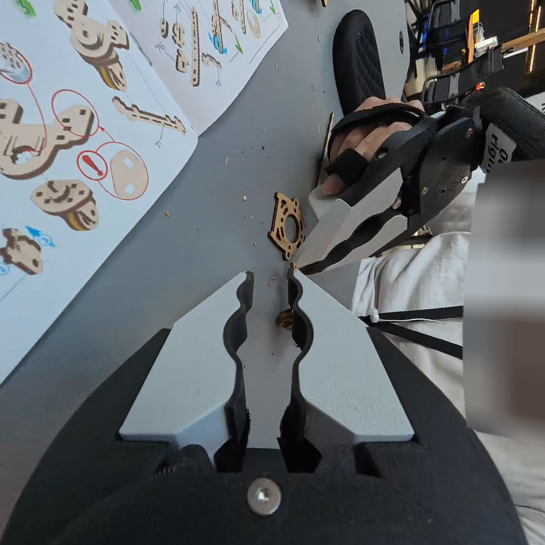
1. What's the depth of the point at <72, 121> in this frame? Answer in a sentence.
The point at <72, 121> appears at a camera distance of 0.11 metres.
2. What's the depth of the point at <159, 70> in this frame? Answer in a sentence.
The point at <159, 70> appears at a camera distance of 0.15 metres.
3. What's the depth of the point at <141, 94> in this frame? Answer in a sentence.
The point at <141, 94> appears at a camera distance of 0.13 metres.
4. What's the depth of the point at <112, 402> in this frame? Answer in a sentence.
The point at <112, 402> appears at a camera distance of 0.07 metres.
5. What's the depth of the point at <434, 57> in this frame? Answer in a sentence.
The point at <434, 57> appears at a camera distance of 3.65 metres.
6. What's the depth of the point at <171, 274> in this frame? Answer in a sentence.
The point at <171, 274> appears at a camera distance of 0.15 metres.
